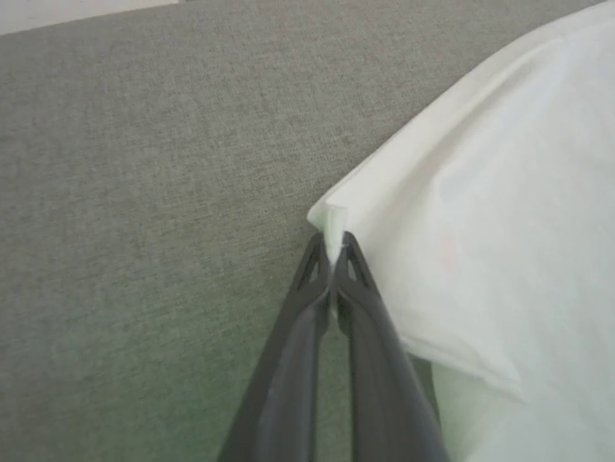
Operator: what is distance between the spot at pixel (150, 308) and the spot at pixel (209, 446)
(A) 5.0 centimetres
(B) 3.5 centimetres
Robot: (A)
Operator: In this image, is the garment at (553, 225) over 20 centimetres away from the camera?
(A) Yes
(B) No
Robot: (B)
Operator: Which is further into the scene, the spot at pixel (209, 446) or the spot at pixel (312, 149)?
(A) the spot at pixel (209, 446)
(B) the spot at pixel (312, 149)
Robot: (B)
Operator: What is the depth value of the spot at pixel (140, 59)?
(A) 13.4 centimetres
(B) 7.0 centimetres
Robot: (A)
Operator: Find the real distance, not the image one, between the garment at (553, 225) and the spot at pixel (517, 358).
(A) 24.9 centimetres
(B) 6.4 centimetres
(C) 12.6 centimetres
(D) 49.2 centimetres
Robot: (B)
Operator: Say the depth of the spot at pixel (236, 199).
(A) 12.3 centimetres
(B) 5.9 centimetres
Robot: (A)
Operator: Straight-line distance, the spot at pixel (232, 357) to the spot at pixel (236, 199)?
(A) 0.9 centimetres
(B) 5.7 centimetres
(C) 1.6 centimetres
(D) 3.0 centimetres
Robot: (B)
